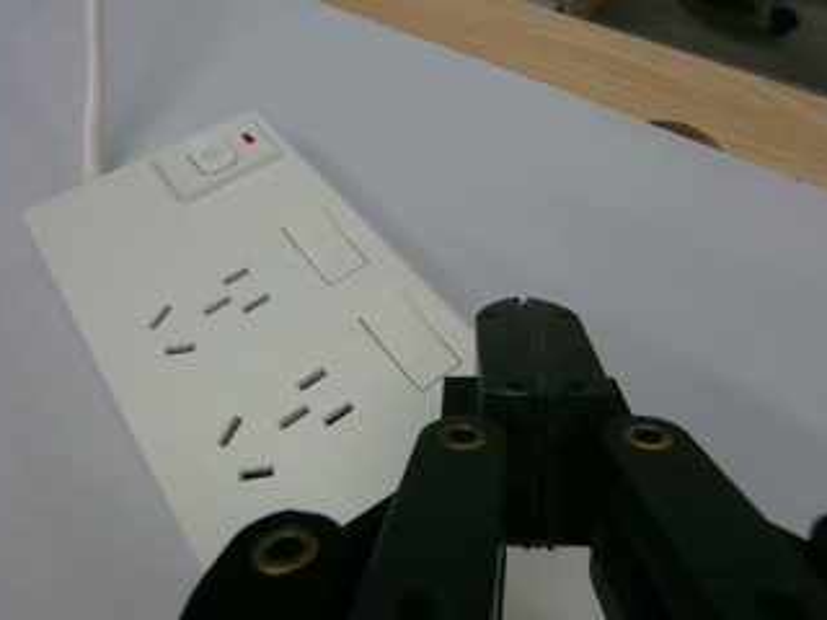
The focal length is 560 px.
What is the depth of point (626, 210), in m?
0.214
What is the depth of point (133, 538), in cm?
14.7
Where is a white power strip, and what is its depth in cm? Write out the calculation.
Position in the image: (275, 342)
Edge pixels: (117, 402), (397, 257)
Span in the image = sqrt((397 - 117)^2 + (402 - 257)^2) = 315 px
Physical span ≈ 8.3 cm
Depth = focal length * physical span / span in the image = 560 * 8.3 / 315 = 14.8 cm
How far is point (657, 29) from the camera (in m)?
1.420
